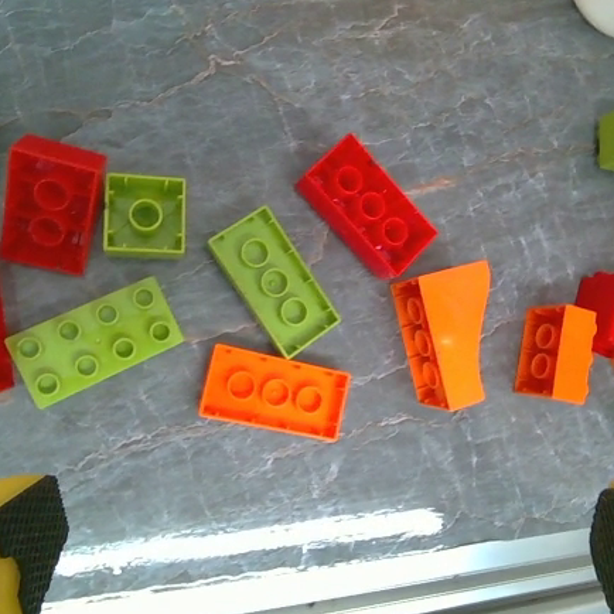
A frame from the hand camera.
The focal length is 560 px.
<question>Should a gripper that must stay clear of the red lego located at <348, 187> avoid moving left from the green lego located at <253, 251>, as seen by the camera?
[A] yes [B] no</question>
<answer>B</answer>
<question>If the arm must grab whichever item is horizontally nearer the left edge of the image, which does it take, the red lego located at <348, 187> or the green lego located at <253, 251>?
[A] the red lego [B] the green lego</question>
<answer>B</answer>
